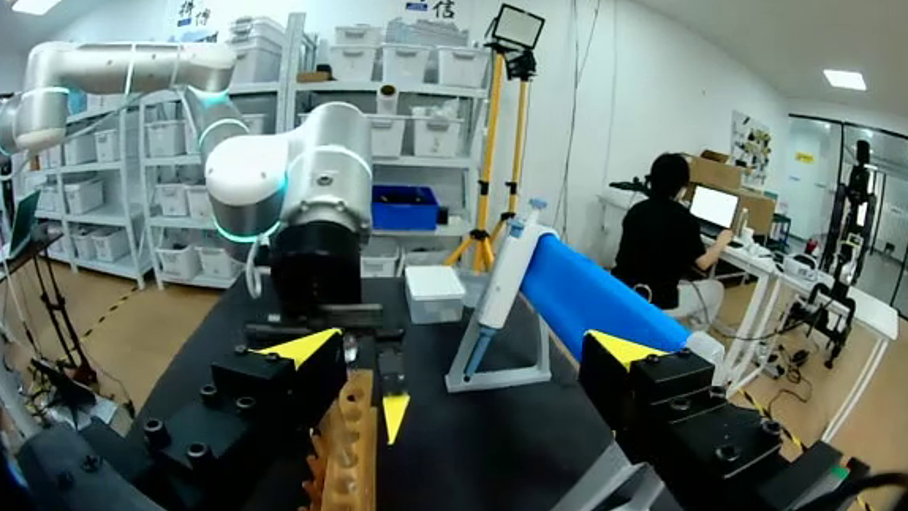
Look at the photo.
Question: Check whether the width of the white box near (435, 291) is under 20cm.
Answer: yes

